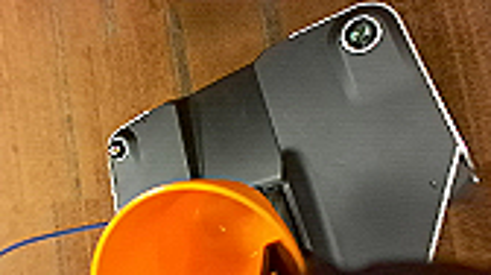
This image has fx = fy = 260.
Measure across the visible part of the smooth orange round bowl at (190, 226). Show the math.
Actual size: about 8.8 cm
Edges: (109, 226), (284, 226)
Apparent size = 284 - 109 = 175 px
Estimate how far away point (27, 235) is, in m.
1.245
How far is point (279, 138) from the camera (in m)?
0.434
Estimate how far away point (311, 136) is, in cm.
41.3
